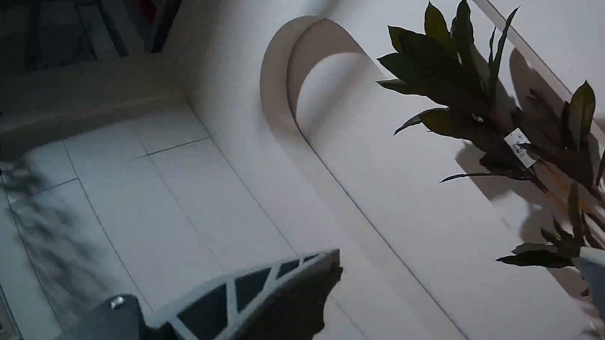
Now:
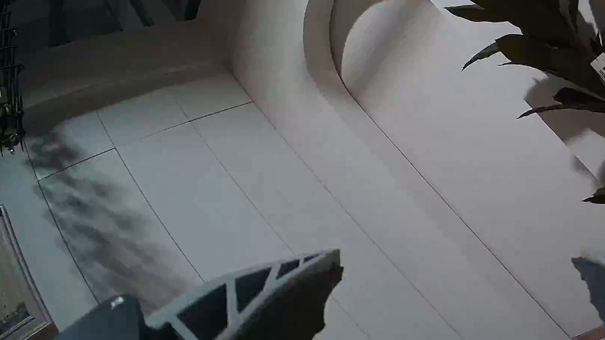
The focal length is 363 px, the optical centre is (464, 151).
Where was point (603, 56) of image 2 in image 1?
[518, 131]
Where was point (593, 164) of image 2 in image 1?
[515, 222]
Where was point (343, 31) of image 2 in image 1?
[299, 77]
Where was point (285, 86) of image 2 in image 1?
[241, 125]
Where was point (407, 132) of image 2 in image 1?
[355, 176]
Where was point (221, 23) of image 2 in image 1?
[185, 59]
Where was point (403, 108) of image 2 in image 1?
[351, 154]
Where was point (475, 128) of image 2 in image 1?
[416, 178]
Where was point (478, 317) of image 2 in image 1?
out of view
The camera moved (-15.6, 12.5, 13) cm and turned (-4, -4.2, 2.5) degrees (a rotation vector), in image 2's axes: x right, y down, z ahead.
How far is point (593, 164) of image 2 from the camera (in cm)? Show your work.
Match in image 1: (515, 222)
Lens distortion: small
Corrected for the turn = (515, 222) rotated by (4, 4.2, -2.5) degrees = (544, 194)
Parallax in x = 544 - 593 = -49 px
Pixels from centre = 544 - 464 = 80 px
Depth = (focal length * move right - pixels from centre * move ahead) / parallax = (363 * (-15.6) - 80 * 13) / (-49) = (-5662.8 - 1040) / (-49) = -6702.8 / (-49) = 136.8 cm
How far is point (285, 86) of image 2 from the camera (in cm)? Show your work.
Match in image 1: (241, 125)
Lens distortion: too large to triangulate
Estimated depth ~ 197.8 cm
